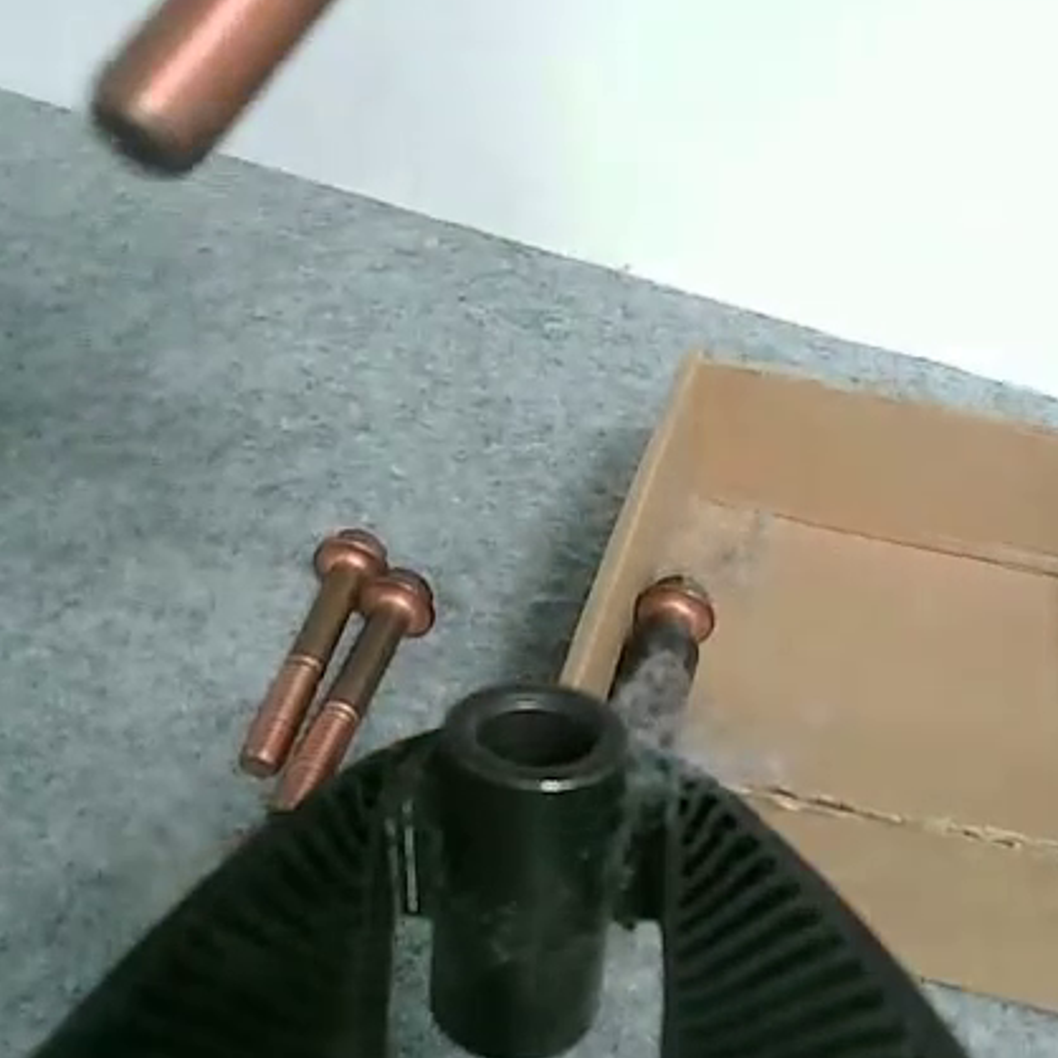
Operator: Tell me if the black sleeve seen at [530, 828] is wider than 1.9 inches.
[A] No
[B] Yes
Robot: A
